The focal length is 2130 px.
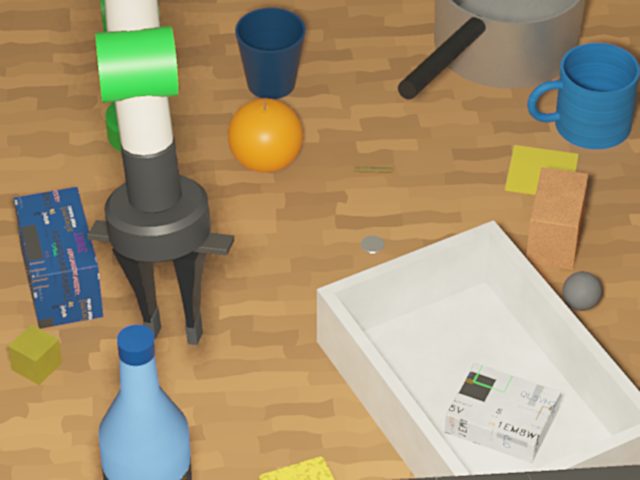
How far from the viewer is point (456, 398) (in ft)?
6.634

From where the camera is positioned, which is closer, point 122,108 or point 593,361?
point 122,108

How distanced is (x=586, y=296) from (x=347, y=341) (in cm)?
25.6

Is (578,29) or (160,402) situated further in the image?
(578,29)

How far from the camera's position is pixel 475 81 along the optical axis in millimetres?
2390

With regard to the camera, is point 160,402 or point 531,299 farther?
point 531,299

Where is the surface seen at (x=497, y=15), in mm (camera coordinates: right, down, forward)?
(206, -260, 2469)

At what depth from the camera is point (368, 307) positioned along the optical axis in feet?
6.889

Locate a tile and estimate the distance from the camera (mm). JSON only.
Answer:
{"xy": [532, 165], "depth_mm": 2292}

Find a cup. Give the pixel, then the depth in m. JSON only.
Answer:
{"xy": [270, 50], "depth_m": 2.391}

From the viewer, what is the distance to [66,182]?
7.466 ft

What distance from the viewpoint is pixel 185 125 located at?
2340 millimetres

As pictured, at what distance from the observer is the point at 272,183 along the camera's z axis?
7.464 ft

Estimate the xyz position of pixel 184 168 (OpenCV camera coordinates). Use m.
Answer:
(-0.146, -0.077, 2.291)

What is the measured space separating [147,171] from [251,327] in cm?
47.9

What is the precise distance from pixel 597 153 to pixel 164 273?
49.4 centimetres

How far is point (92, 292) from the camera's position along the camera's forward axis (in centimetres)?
210.8

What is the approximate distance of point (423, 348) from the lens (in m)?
2.104

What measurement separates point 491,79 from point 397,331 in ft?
1.282
